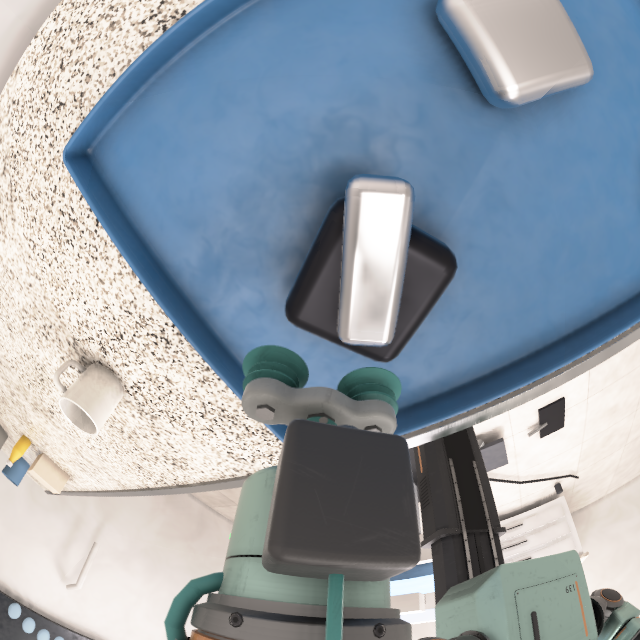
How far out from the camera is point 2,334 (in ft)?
1.512

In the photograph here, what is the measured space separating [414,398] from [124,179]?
450 millimetres

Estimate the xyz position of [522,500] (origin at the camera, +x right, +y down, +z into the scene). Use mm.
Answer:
(1946, 1734, 2208)

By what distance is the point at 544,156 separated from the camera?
0.226 m

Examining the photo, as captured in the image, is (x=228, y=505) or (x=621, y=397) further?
(x=228, y=505)

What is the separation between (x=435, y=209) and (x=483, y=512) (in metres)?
0.813

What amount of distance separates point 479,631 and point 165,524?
2.758 m

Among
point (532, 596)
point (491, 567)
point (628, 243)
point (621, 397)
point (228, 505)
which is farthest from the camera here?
point (228, 505)

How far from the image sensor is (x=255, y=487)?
85 millimetres

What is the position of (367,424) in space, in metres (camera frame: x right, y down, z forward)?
(0.021, 0.046, 0.130)

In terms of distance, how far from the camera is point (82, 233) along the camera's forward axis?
0.325 m

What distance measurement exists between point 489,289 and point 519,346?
100 mm

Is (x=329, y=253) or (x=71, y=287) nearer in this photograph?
(x=329, y=253)

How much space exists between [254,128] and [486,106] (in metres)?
0.219

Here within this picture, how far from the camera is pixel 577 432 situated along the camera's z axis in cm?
168.3

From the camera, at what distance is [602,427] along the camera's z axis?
5.425ft

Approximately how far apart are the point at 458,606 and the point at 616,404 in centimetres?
228.6

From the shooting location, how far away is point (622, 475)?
208.5cm

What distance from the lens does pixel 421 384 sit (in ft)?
1.256

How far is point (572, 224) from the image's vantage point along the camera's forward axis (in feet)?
0.837

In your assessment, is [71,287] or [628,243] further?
[71,287]

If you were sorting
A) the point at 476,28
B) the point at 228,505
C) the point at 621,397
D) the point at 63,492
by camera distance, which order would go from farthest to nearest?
the point at 228,505
the point at 621,397
the point at 63,492
the point at 476,28

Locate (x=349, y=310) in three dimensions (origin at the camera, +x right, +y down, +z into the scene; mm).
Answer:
(23, -7, 243)
